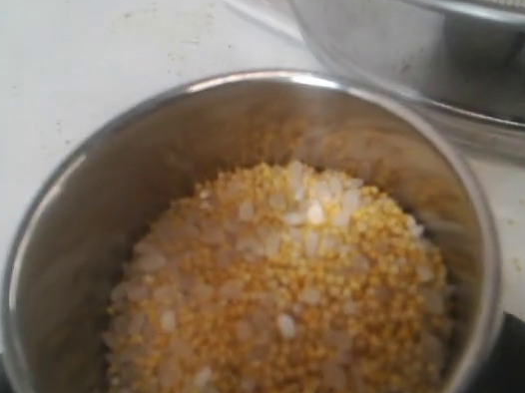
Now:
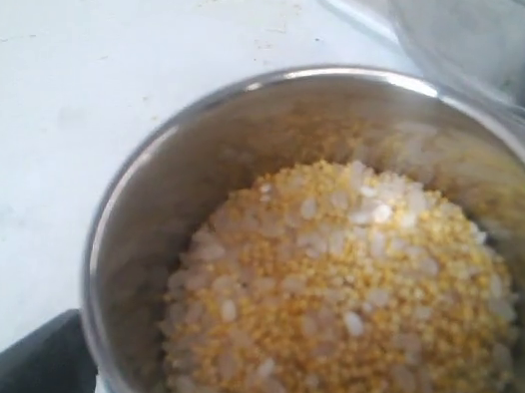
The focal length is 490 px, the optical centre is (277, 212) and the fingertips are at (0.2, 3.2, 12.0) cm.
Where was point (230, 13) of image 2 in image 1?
[143, 28]
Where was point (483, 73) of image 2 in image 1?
[378, 67]
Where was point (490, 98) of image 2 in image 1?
[395, 93]
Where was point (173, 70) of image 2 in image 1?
[86, 91]
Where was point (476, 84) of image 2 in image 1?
[377, 80]
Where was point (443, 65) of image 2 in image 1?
[342, 62]
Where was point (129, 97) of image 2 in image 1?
[42, 123]
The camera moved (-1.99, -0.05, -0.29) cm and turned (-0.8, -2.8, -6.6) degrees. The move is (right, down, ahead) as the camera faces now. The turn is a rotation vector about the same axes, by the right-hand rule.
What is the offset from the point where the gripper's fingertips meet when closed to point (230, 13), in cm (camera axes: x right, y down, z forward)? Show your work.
Same point in image 1: (143, 28)
Lens distortion: small
With the camera's turn undone = (143, 28) rotated by (0.8, 2.8, 6.6) degrees = (190, 9)
Disparity in x = 190 - 230 = -40 px
Pixels from centre = 190 - 277 = -87 px
Depth = (focal length * move right - pixels from centre * move ahead) / disparity = (490 * (-1.99) - (-87) * (-0.29)) / (-40) = (-975.1 - 25.23) / (-40) = -1000.33 / (-40) = 25.0 cm
Right of the camera = (x - centre x) * depth / focal length = (230 - 277) * 25.0 / 490 = -2.4 cm
Down from the camera = (y - centre y) * depth / focal length = (13 - 212) * 25.0 / 490 = -10.2 cm
From the fingertips = (right, down, depth) - fingertips = (-2.4, -10.2, 25.0) - (0.2, 3.2, 12.0) = (-2.6, -13.4, 13.0) cm
Between the fingers? no
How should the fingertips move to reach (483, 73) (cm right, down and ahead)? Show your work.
Same point in image 1: (378, 67)
Lens distortion: small
With the camera's turn undone = (378, 67) rotated by (0.8, 2.8, 6.6) degrees = (420, 72)
Disparity in x = 420 - 483 = -63 px
Pixels from centre = 420 - 277 = 143 px
Depth = (focal length * move right - pixels from centre * move ahead) / disparity = (490 * (-1.99) - 143 * (-0.29)) / (-63) = (-975.1 - (-41.47)) / (-63) = -933.63 / (-63) = 14.8 cm
Right of the camera = (x - centre x) * depth / focal length = (483 - 277) * 14.8 / 490 = 6.2 cm
Down from the camera = (y - centre y) * depth / focal length = (73 - 212) * 14.8 / 490 = -4.2 cm
From the fingertips = (right, down, depth) - fingertips = (6.2, -4.2, 14.8) - (0.2, 3.2, 12.0) = (6.0, -7.4, 2.8) cm
Between the fingers? no
